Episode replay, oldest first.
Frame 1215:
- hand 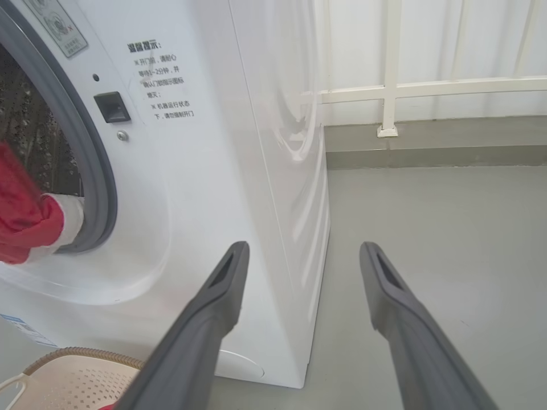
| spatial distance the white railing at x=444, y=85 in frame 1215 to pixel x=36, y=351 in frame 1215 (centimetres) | 144.4 |
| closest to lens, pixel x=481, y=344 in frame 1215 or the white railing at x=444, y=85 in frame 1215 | pixel x=481, y=344 in frame 1215 |
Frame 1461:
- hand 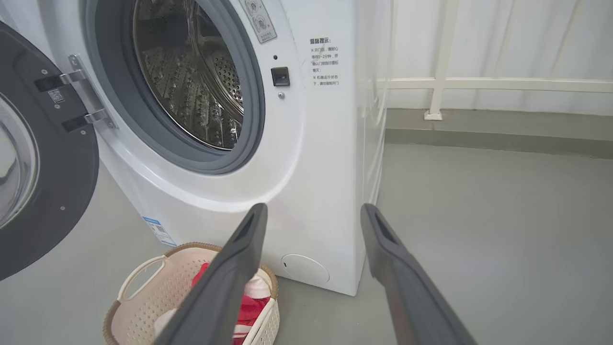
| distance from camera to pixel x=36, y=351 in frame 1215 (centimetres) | 63.6 |
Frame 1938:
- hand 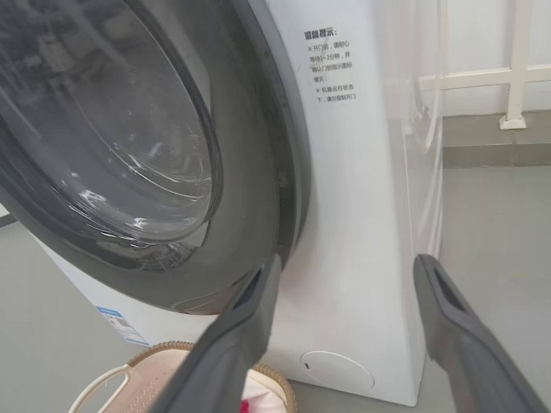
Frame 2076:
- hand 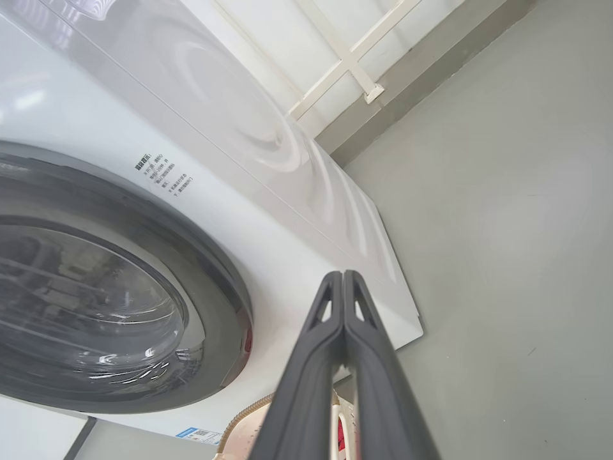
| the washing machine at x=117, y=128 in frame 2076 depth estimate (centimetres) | 31.3 |
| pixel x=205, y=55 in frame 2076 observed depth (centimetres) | 55.0 |
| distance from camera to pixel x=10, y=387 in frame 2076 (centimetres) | 50.5 |
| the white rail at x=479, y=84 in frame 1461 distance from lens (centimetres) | 100.9 |
